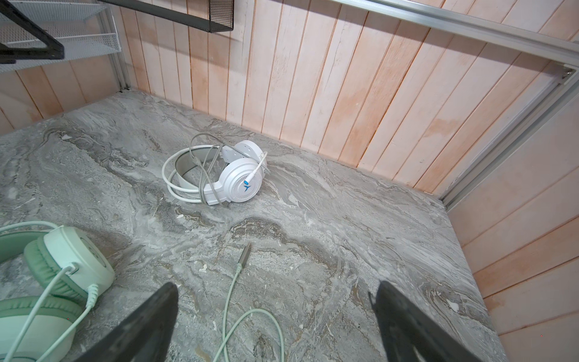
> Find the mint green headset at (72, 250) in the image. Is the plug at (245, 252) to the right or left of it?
right
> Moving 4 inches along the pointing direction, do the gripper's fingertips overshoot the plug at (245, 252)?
no
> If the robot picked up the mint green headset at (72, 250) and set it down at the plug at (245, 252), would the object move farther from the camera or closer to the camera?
farther
